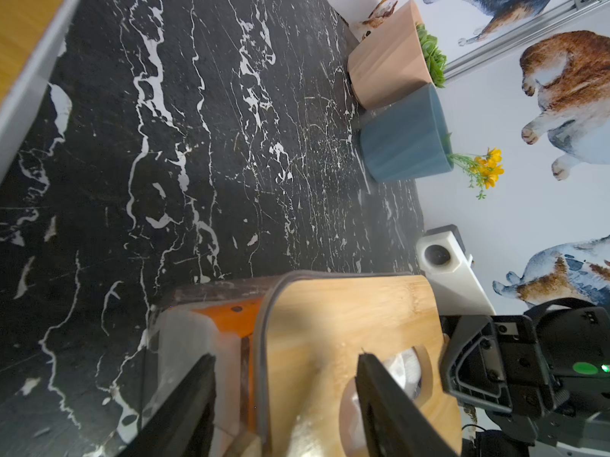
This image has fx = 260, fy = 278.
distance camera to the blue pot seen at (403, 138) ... 0.39 m.
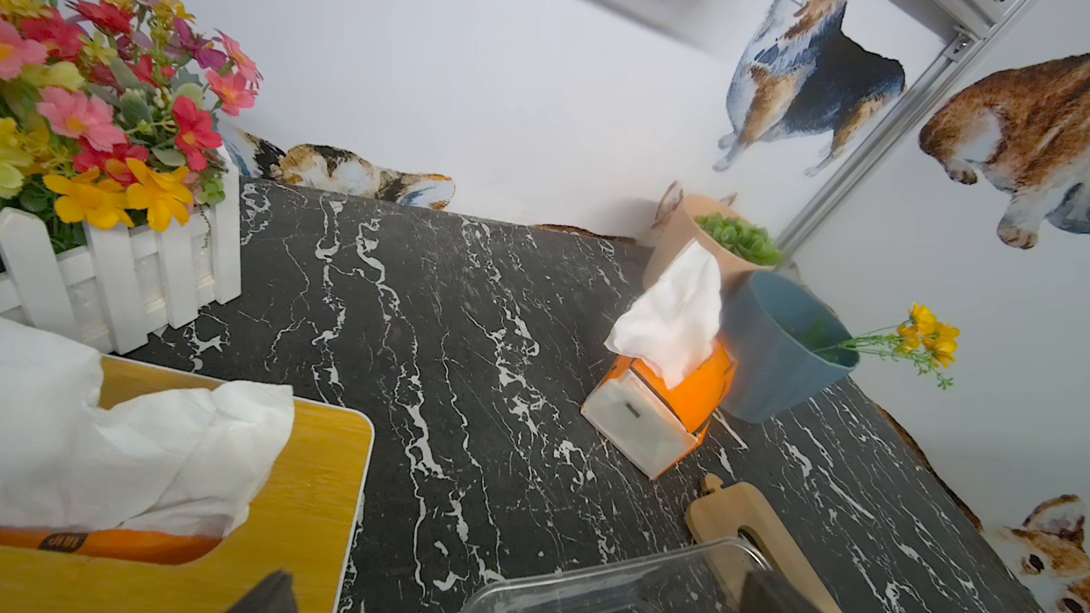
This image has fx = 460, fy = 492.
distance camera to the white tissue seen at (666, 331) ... 0.44 m.
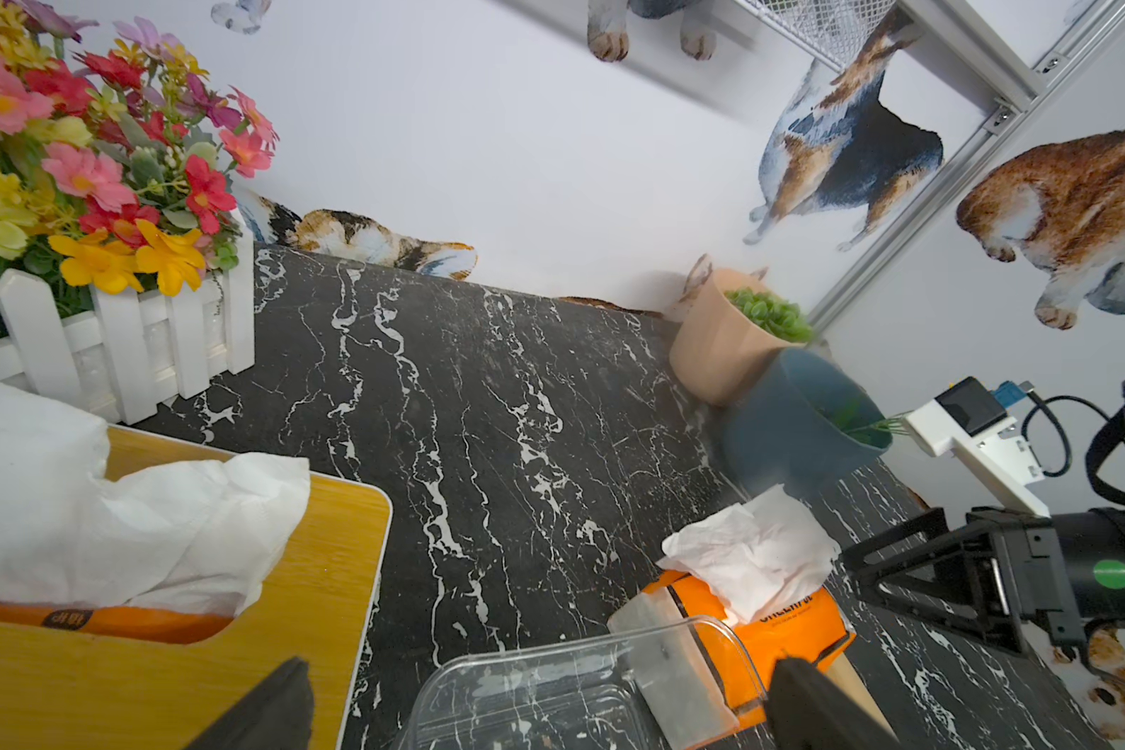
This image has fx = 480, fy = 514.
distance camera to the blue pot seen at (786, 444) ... 0.48 m.
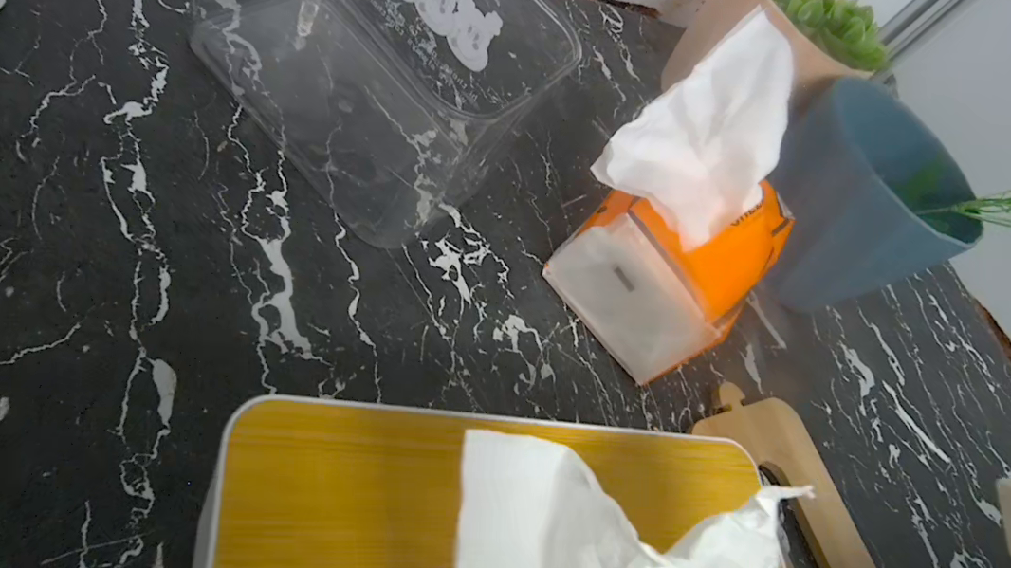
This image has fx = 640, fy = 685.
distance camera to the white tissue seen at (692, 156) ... 0.37 m.
